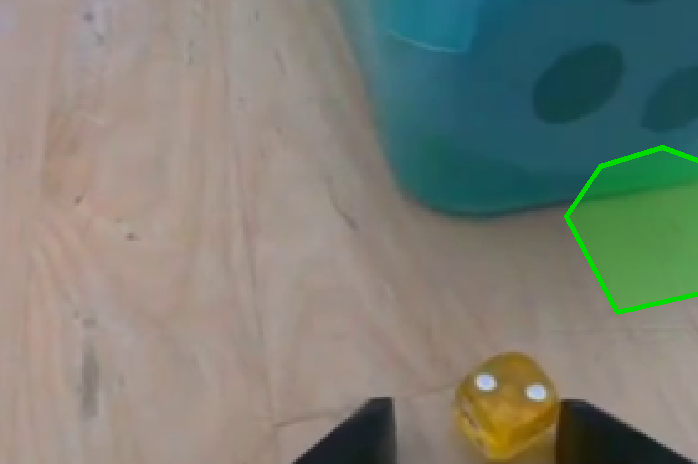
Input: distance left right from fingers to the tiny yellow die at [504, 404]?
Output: 0.2 in right, more or less.
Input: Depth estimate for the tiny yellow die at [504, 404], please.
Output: 4.3 in or so.
